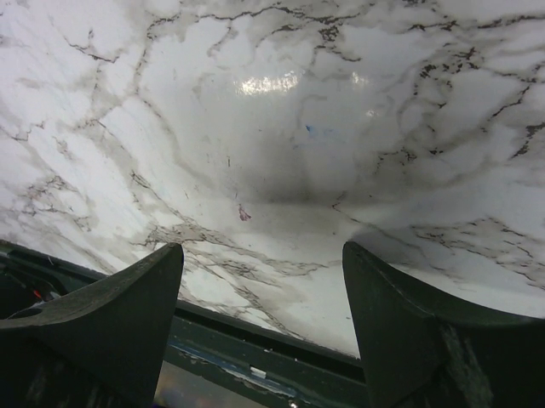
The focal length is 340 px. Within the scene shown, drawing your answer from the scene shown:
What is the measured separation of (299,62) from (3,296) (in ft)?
1.72

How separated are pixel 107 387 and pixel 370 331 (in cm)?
7.7

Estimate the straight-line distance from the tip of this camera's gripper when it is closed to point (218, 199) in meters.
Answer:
0.04

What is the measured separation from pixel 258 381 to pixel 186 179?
8.92 inches

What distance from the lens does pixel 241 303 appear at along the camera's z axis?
0.23 m

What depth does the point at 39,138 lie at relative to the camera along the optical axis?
21.3 cm

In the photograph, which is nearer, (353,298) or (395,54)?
(395,54)

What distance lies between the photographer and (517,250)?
11.4 centimetres

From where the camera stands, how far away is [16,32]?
6.27 inches

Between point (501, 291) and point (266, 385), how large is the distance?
24.2 centimetres

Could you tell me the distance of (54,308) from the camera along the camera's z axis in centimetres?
7.7

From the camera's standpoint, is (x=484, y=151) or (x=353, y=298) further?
(x=353, y=298)

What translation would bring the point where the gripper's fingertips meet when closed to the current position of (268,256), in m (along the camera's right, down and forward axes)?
(0.003, 0.008, 0.033)

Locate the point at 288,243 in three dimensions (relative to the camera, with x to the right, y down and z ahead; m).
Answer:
(0.007, 0.019, 0.168)

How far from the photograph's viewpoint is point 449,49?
0.09 meters

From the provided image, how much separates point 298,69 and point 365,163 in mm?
40

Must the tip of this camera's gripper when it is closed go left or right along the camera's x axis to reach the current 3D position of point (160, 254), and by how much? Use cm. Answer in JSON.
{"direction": "left", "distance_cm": 3.7}

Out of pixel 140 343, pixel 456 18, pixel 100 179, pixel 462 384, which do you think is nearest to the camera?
pixel 462 384

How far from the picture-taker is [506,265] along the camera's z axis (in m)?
0.12

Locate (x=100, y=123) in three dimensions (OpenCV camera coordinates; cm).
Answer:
(-9.2, -4.3, 17.5)

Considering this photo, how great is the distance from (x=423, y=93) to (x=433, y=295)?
0.187 feet

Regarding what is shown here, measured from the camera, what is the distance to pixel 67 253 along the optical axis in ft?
1.10

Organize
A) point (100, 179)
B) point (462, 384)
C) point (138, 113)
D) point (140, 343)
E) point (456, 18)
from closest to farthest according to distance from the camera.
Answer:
point (462, 384), point (456, 18), point (140, 343), point (138, 113), point (100, 179)

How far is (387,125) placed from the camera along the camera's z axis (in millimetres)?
108

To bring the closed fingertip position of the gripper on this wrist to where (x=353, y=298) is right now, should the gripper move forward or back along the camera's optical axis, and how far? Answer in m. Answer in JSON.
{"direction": "back", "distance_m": 0.019}

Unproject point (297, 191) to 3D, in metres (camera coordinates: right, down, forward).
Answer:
(0.010, -0.006, 0.143)

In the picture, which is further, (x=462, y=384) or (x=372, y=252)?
(x=372, y=252)
